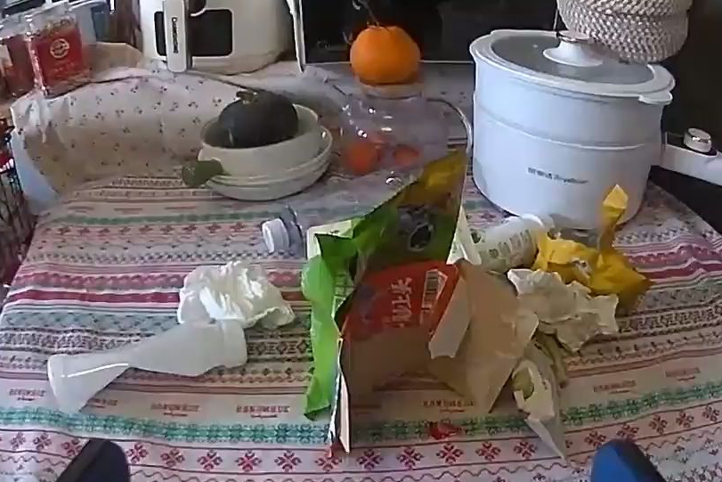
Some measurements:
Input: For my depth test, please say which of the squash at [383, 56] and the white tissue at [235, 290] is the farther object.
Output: The squash
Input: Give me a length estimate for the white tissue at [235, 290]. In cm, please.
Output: 8.7 centimetres
